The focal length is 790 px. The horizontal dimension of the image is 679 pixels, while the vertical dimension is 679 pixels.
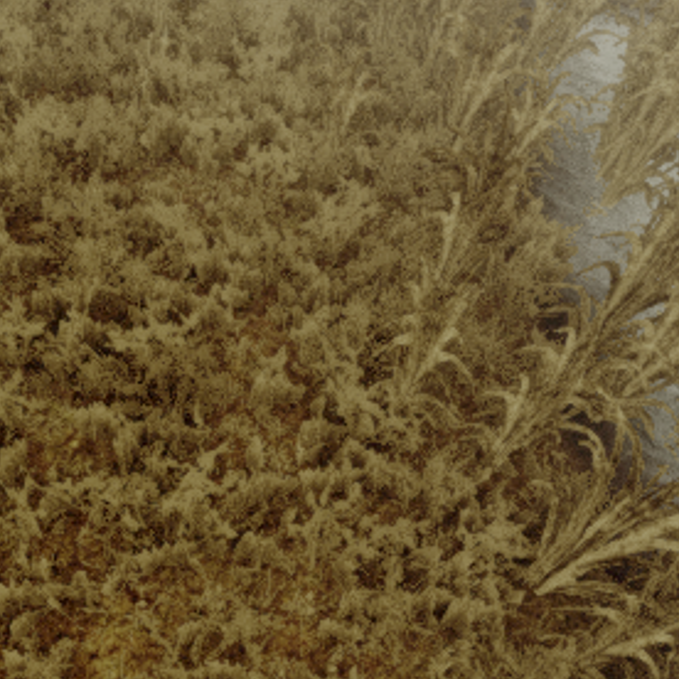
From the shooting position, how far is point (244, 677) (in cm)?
444

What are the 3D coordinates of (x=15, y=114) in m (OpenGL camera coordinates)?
(-2.60, 1.78, -6.35)

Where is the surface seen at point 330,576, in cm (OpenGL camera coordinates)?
(-6, -156, -504)

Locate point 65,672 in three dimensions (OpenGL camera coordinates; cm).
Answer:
(-161, -197, -445)

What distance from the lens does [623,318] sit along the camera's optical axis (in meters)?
5.49

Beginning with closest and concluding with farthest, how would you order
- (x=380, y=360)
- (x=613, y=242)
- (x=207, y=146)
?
(x=380, y=360) < (x=207, y=146) < (x=613, y=242)

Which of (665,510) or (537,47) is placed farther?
(537,47)

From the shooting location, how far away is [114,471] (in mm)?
5222

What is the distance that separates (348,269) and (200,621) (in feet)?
9.27

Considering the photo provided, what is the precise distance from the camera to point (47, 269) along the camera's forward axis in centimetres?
609

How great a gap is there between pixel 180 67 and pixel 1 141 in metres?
1.63

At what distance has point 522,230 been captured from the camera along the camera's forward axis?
685 centimetres

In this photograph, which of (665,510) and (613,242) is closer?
(665,510)

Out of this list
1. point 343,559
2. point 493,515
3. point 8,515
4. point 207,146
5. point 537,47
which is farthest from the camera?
point 537,47

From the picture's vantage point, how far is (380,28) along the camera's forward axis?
770 cm

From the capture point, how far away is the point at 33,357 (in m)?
5.62

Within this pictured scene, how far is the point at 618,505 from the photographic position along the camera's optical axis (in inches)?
154

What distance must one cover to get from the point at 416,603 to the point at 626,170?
4382mm

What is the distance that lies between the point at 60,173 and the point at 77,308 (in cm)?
123

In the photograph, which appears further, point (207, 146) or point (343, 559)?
point (207, 146)

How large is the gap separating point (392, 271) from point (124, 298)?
2074mm

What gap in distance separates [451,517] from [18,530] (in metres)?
2.84

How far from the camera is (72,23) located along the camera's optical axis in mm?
6921
